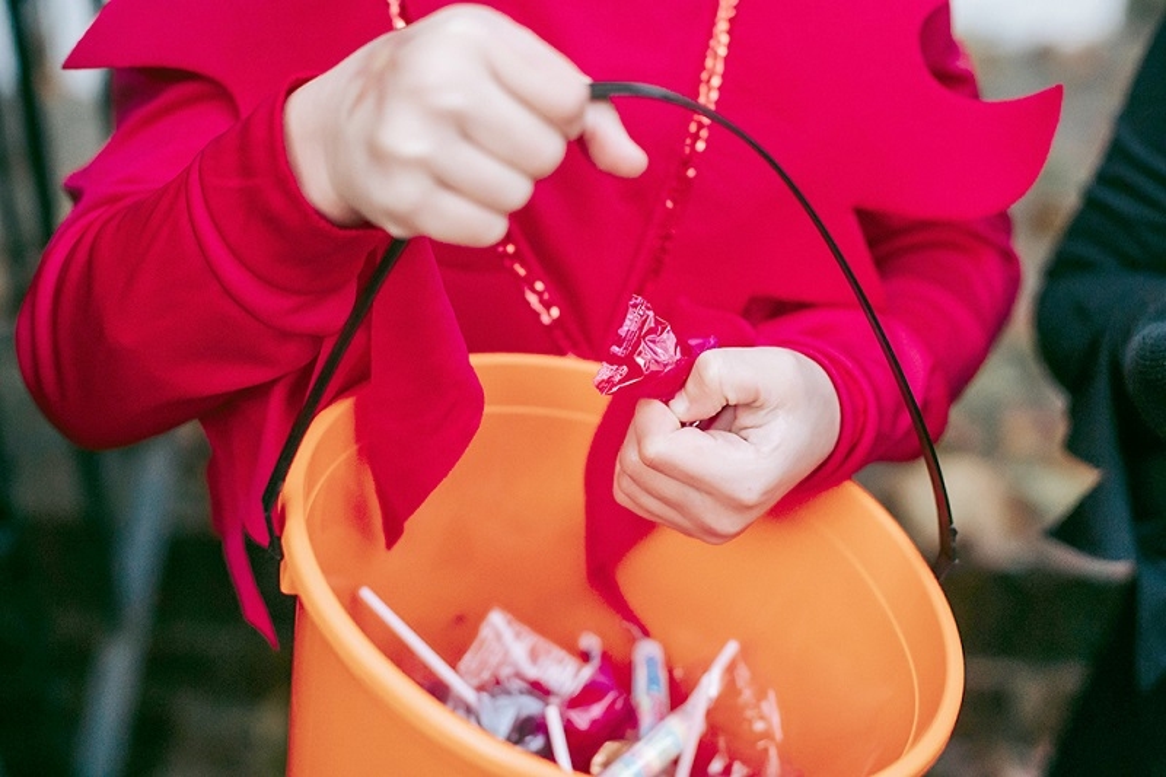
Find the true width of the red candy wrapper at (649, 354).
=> 3.9 centimetres
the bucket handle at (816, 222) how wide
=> 17.8 centimetres
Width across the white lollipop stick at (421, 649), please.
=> 0.5 centimetres
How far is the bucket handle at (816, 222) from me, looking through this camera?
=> 47.7 centimetres
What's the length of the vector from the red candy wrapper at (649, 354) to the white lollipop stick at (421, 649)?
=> 12.3 centimetres
